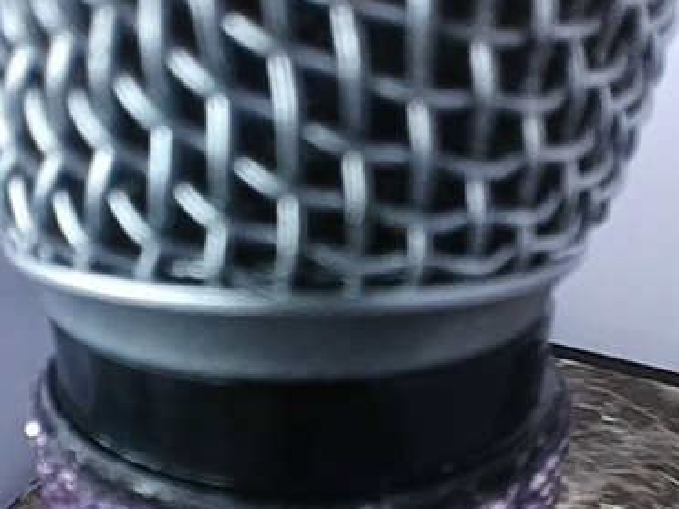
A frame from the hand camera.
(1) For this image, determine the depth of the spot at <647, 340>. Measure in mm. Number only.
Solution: 649
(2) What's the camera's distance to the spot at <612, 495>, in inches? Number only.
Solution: 21.2
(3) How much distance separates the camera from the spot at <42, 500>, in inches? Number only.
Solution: 27.2
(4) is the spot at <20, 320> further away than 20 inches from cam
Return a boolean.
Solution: true
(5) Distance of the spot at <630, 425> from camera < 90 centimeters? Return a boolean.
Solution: true
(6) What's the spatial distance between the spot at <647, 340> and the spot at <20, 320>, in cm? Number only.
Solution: 77.4
